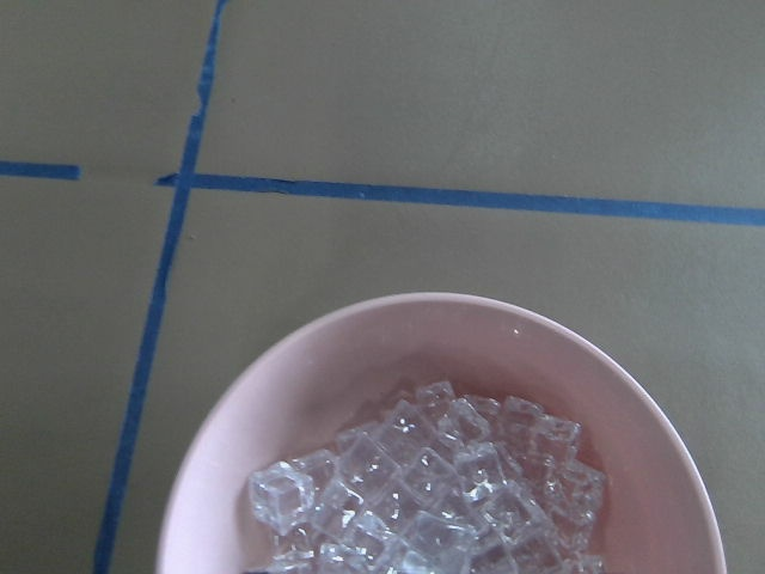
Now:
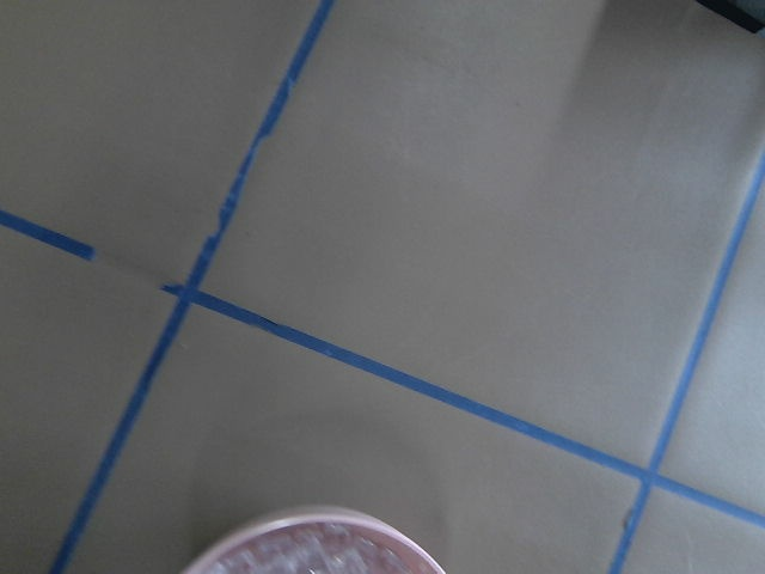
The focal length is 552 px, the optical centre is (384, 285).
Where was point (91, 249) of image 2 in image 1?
[76, 168]
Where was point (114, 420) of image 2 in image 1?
[135, 341]
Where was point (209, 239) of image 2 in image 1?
[194, 119]
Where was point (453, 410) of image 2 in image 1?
[543, 215]
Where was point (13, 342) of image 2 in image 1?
[15, 287]
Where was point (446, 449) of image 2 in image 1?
[551, 265]
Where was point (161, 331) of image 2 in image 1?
[166, 228]
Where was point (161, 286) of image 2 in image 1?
[156, 181]
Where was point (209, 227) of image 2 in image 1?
[191, 107]
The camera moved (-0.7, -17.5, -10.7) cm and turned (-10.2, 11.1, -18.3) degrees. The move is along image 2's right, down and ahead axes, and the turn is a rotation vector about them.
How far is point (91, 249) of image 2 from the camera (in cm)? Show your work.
In image 1: (76, 168)
Lens distortion: small
With the camera's turn undone = (76, 168) rotated by (10.2, -11.1, 18.3) degrees = (-29, -98)
Disparity in y = -98 - 249 = -347 px
Pixels from centre = -98 - 285 = -383 px
Depth = (focal length × move down - pixels from centre × move ahead) / disparity = (552 × (-17.5) - (-383) × (-10.7)) / (-347) = (-9660 - 4098.1) / (-347) = -13758.1 / (-347) = 39.6 cm
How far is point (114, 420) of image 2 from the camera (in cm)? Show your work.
In image 1: (135, 341)
Lens distortion: small
With the camera's turn undone = (135, 341) rotated by (10.2, -11.1, 18.3) degrees = (0, 134)
Disparity in y = 134 - 420 = -286 px
Pixels from centre = 134 - 285 = -151 px
Depth = (focal length × move down - pixels from centre × move ahead) / disparity = (552 × (-17.5) - (-151) × (-10.7)) / (-286) = (-9660 - 1615.7) / (-286) = -11275.7 / (-286) = 39.4 cm
